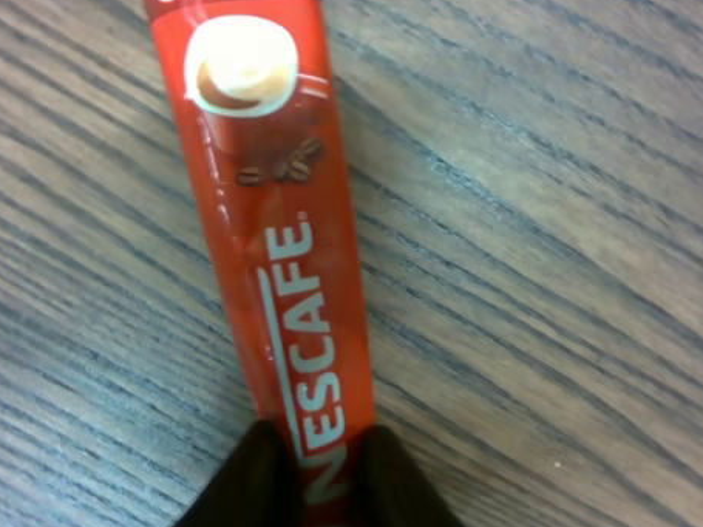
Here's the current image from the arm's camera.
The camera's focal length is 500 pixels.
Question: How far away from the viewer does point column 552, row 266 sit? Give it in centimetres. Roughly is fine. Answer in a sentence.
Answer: The depth of point column 552, row 266 is 10cm.

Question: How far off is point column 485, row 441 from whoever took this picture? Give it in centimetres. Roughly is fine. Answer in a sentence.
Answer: Point column 485, row 441 lies at roughly 10cm from the camera.

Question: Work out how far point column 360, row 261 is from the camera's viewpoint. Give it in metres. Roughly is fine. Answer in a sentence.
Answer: Seen from the camera, point column 360, row 261 lies at a depth of 0.10m.

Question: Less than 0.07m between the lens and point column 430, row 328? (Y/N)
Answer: N.

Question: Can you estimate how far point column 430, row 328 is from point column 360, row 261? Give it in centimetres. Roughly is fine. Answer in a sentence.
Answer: Point column 430, row 328 lies at a distance from point column 360, row 261 of about 2cm.

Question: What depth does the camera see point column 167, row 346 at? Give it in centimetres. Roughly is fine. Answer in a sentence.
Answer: The distance between the lens and point column 167, row 346 is 10cm.

